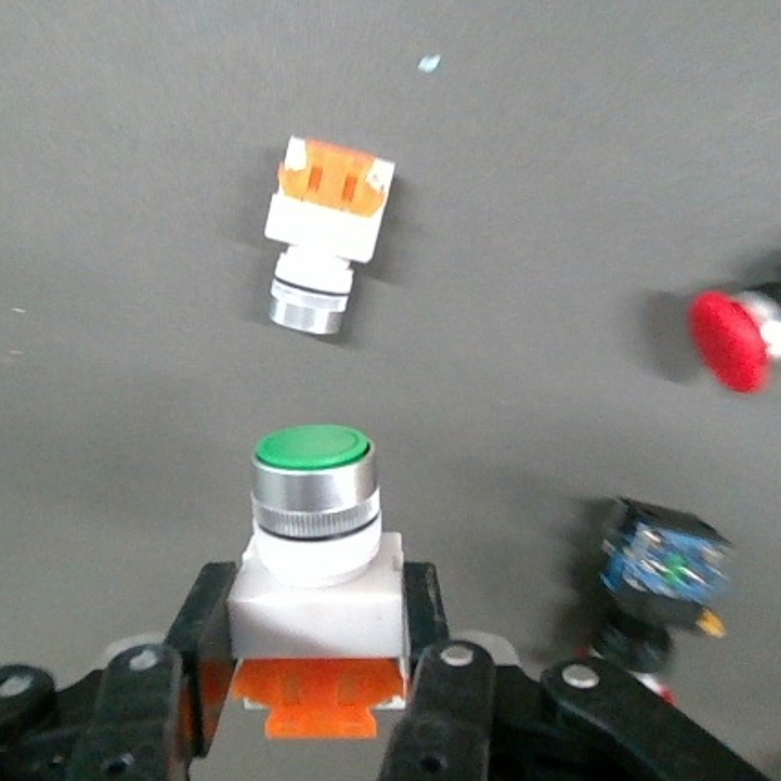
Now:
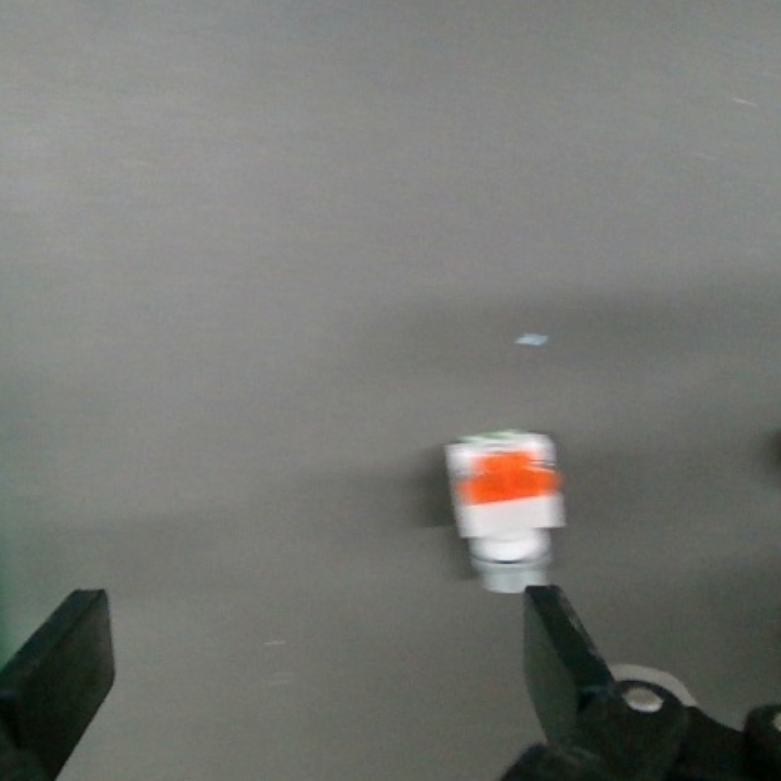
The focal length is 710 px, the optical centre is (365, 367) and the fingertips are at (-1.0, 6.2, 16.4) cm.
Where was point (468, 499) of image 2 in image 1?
[285, 186]
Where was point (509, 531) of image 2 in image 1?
[313, 248]
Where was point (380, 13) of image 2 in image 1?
out of view
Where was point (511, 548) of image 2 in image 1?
[308, 272]
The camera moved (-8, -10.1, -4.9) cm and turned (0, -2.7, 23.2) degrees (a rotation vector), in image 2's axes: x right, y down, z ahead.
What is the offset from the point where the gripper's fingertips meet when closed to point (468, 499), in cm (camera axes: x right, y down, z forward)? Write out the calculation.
Match in image 1: (285, 186)
Lens distortion: small
With the camera's turn undone = (285, 186) rotated by (0, 2.7, -23.2) degrees = (254, 226)
Parallax in y = 226 - 499 = -273 px
Pixels from centre = 226 - 367 = -141 px
Depth = (focal length * move down - pixels from centre * move ahead) / parallax = (710 * (-10.1) - (-141) * (-4.9)) / (-273) = (-7171 - 690.9) / (-273) = -7861.9 / (-273) = 28.8 cm
Right of the camera = (x - centre x) * depth / focal length = (468 - 365) * 28.8 / 710 = 4.2 cm
Down from the camera = (y - centre y) * depth / focal length = (499 - 367) * 28.8 / 710 = 5.4 cm
From the fingertips = (right, down, depth) - fingertips = (4.2, 5.4, 28.8) - (-1.0, 6.2, 16.4) = (5.2, -0.8, 12.4) cm
Is that point where the fingertips would close? no
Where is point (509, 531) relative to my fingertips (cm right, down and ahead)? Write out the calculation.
Match in image 1: (313, 248)
Lens distortion: small
With the camera's turn undone = (313, 248) rotated by (0, 2.7, -23.2) degrees = (303, 272)
Parallax in y = 272 - 531 = -259 px
Pixels from centre = 272 - 367 = -95 px
Depth = (focal length * move down - pixels from centre * move ahead) / parallax = (710 * (-10.1) - (-95) * (-4.9)) / (-259) = (-7171 - 465.5) / (-259) = -7636.5 / (-259) = 29.5 cm
Right of the camera = (x - centre x) * depth / focal length = (509 - 365) * 29.5 / 710 = 6.0 cm
Down from the camera = (y - centre y) * depth / focal length = (531 - 367) * 29.5 / 710 = 6.8 cm
From the fingertips = (right, down, depth) - fingertips = (6.0, 6.8, 29.5) - (-1.0, 6.2, 16.4) = (7.0, 0.6, 13.1) cm
Is that point where the fingertips would close? no
